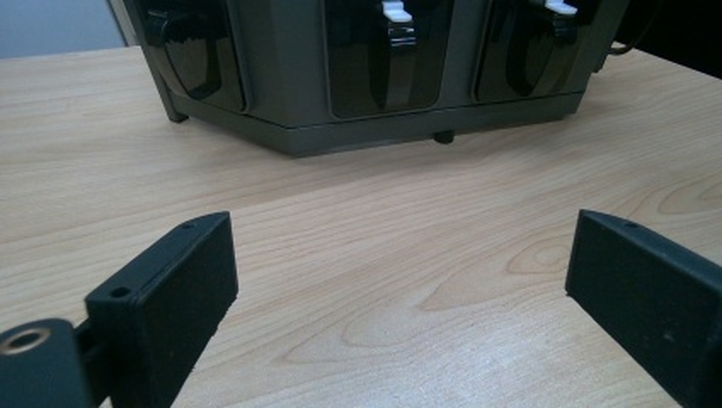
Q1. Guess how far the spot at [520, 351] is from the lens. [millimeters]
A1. approximately 166mm

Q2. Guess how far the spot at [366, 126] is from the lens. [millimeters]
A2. approximately 271mm

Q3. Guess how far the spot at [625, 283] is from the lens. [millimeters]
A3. approximately 80mm

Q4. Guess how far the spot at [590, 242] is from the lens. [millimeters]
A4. approximately 91mm

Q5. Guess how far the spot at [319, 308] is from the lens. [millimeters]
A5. approximately 181mm

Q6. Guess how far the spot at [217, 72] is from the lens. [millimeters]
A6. approximately 242mm

